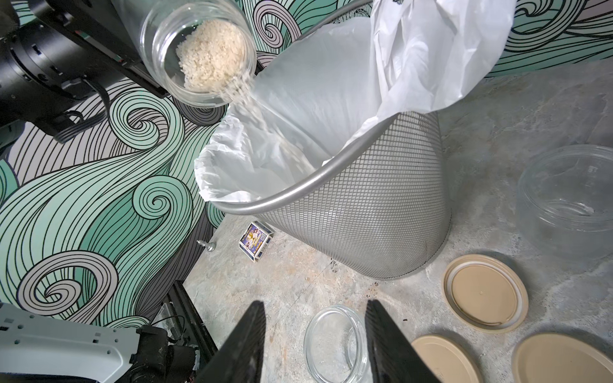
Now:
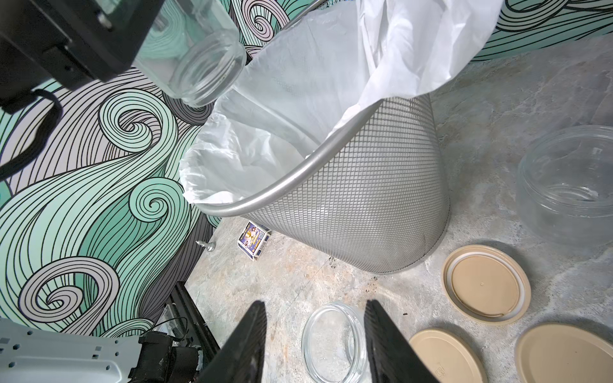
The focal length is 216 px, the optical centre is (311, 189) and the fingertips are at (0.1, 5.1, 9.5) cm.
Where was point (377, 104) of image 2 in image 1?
[394, 117]
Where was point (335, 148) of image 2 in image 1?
[353, 155]
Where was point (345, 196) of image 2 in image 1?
[357, 200]
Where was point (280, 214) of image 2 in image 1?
[294, 215]
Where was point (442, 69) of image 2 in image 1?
[454, 88]
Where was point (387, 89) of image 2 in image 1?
[404, 104]
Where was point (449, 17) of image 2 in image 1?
[461, 41]
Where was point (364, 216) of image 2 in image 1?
[371, 221]
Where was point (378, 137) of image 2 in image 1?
[391, 147]
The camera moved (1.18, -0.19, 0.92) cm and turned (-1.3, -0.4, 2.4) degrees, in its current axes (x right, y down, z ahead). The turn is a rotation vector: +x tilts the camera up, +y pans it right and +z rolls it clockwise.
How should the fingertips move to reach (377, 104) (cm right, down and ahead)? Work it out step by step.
Same point in image 1: (394, 117)
Lens distortion: small
Corrected for the turn = (394, 117) rotated by (1.3, 0.4, -2.4) degrees = (393, 108)
Parallax in x = 393 − 377 = 16 px
Pixels from centre = 393 − 311 = 82 px
Depth = (focal length × move right − pixels from centre × move ahead) / parallax = (216 × 1.18 − 82 × 0.92) / 16 = (254.88 − 75.44) / 16 = 179.44 / 16 = 11.2 cm
Right of the camera ≈ 3.4 cm
Down from the camera ≈ -4.1 cm
From the fingertips = (right, down, depth) − fingertips = (3.4, -4.1, 11.2) − (0.1, 5.1, 9.5) = (3.3, -9.2, 1.7) cm
Between the fingers? no
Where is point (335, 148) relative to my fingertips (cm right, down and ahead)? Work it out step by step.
Same point in image 1: (353, 155)
Lens distortion: small
Corrected for the turn = (353, 155) rotated by (1.3, 0.4, -2.4) degrees = (353, 148)
Parallax in x = 353 − 335 = 18 px
Pixels from centre = 353 − 311 = 42 px
Depth = (focal length × move right − pixels from centre × move ahead) / parallax = (216 × 1.18 − 42 × 0.92) / 18 = (254.88 − 38.64) / 18 = 216.24 / 18 = 12.0 cm
Right of the camera ≈ 1.3 cm
Down from the camera ≈ -2.1 cm
From the fingertips = (right, down, depth) − fingertips = (1.3, -2.1, 12.0) − (0.1, 5.1, 9.5) = (1.2, -7.2, 2.5) cm
Between the fingers? no
